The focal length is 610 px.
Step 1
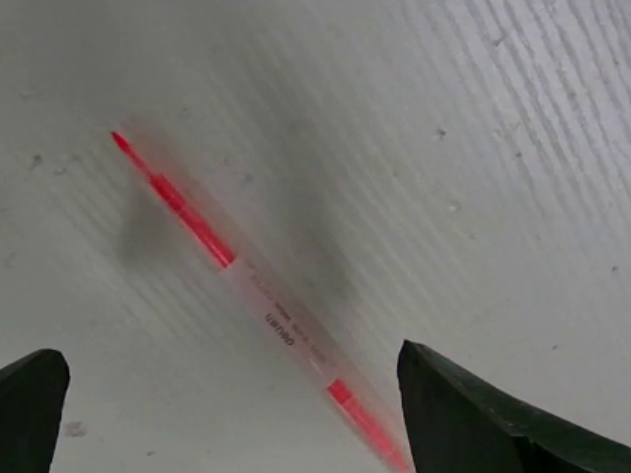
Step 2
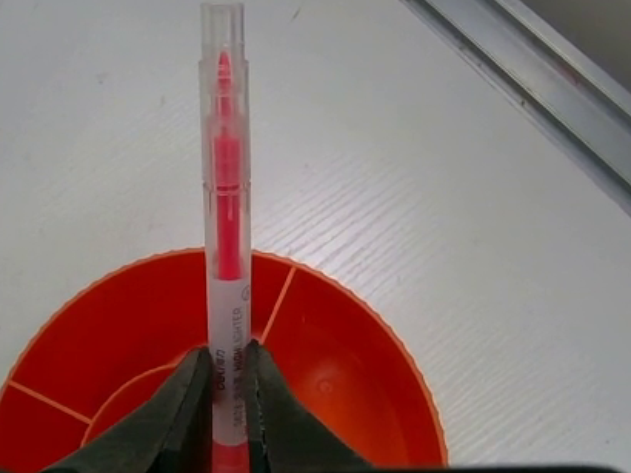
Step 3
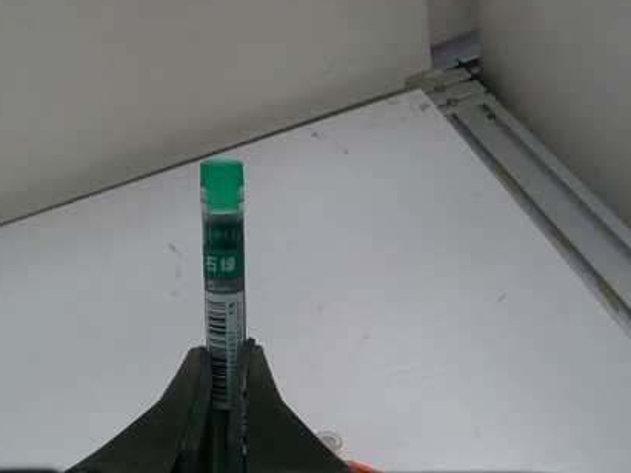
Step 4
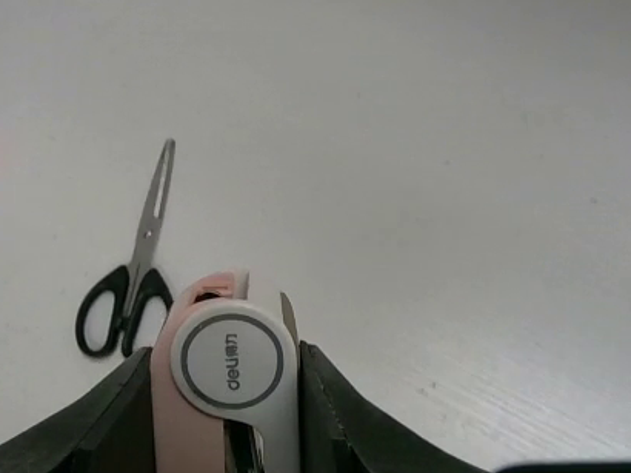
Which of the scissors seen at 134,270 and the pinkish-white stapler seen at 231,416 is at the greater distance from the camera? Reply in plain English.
The more distant is the scissors.
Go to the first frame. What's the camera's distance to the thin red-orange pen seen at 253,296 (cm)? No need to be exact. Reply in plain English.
Maybe 18 cm.
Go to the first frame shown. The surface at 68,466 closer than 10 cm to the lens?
No
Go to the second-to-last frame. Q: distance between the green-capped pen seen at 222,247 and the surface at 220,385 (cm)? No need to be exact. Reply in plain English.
~3 cm
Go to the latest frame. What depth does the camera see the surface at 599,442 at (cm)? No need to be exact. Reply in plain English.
It's about 32 cm away.
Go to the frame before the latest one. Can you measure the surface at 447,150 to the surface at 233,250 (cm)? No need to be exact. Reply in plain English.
42 cm or so.
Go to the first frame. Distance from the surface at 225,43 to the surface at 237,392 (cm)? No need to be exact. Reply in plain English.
Close to 10 cm.
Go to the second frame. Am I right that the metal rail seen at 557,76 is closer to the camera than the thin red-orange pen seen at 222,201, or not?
No
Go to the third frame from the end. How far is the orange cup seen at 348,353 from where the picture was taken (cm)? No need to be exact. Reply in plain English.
Depth: 21 cm.
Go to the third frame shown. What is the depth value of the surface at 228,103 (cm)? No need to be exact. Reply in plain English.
Looks like 59 cm.
